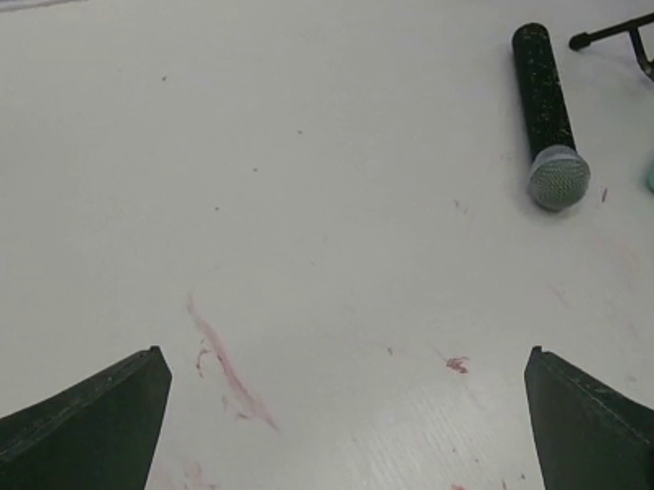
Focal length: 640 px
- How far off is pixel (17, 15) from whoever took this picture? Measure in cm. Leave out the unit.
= 59.6
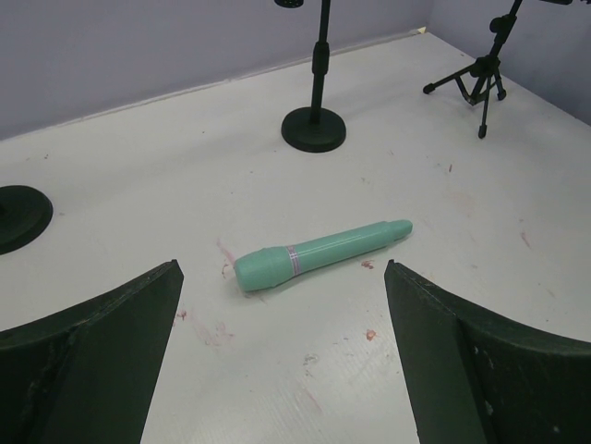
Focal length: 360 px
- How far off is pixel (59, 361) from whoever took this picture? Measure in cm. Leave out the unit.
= 7.4
